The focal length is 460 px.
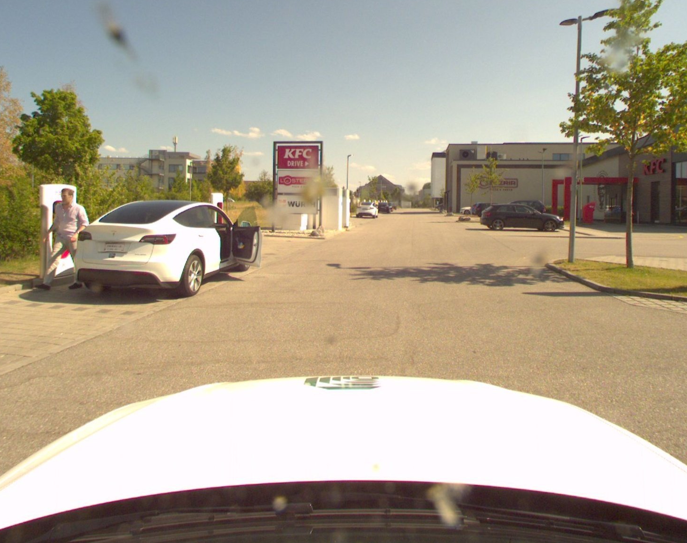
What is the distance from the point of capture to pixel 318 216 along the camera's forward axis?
2455 centimetres

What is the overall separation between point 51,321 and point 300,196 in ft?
52.0

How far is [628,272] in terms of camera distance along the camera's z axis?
976cm

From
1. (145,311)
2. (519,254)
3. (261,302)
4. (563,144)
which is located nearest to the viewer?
(145,311)

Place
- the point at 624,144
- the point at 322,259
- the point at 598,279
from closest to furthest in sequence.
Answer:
the point at 598,279 → the point at 624,144 → the point at 322,259

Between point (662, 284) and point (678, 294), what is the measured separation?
0.90m

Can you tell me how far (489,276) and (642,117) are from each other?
16.3 feet

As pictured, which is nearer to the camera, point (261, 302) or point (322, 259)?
point (261, 302)

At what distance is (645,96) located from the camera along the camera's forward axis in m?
9.00

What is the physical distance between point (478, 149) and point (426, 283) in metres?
56.2

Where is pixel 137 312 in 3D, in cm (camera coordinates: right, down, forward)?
(-299, 56, 674)

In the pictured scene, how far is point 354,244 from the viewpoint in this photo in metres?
17.4

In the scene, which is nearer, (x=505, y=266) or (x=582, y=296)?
(x=582, y=296)

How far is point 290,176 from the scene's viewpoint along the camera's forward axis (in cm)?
2133

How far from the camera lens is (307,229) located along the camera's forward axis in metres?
23.6

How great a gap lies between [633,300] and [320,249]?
9.78m

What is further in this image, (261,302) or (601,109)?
(601,109)

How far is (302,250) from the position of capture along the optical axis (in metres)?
15.3

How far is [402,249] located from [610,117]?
732cm

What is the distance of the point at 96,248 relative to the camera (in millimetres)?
7227

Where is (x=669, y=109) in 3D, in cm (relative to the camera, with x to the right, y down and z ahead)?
(633, -311, 863)

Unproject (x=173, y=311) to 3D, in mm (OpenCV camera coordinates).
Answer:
(-2480, 548, 6786)

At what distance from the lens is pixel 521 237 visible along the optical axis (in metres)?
19.2
